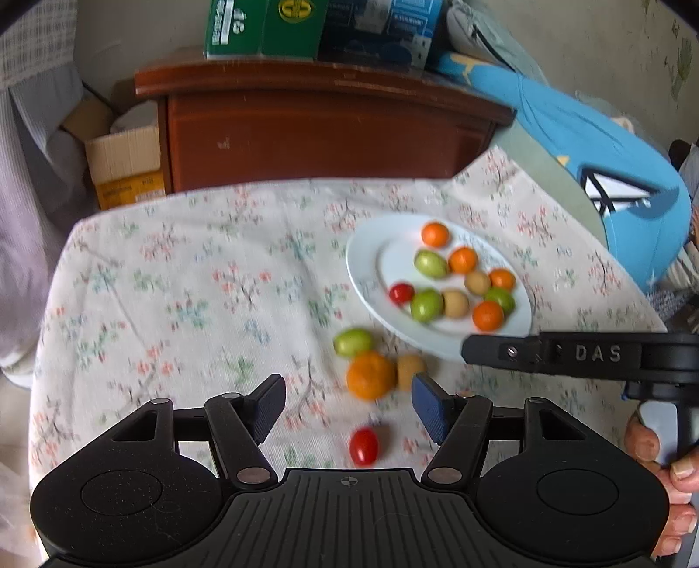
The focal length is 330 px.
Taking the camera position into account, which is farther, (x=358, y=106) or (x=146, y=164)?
(x=146, y=164)

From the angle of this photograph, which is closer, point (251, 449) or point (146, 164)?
point (251, 449)

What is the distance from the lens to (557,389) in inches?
10.43

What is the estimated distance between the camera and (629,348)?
9.1cm

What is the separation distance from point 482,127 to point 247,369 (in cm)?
45.2

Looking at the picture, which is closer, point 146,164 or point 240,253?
point 240,253

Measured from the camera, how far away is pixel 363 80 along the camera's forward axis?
0.295 metres

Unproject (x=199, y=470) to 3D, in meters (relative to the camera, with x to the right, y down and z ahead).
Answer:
(-0.033, 0.036, 0.058)

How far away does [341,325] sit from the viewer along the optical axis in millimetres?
272

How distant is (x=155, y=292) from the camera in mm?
255

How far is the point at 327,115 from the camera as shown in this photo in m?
0.331

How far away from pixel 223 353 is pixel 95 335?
120mm

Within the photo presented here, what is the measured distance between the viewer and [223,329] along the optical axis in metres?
0.246

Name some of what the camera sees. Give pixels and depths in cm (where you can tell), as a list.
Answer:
- brown wooden cabinet [323,127]: 34.2 cm
- white plate [371,261]: 31.8 cm
- red tomato [363,446]: 19.0 cm
- tan fruit [410,369]
- blue cloth [613,170]: 27.3 cm
- green fruit [353,342]: 24.1 cm

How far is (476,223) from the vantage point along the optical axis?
1.428 feet

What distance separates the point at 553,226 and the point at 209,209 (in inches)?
16.92

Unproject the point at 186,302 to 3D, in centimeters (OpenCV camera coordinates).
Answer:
(-14.0, 0.0, 25.5)

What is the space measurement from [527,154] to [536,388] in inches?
13.11
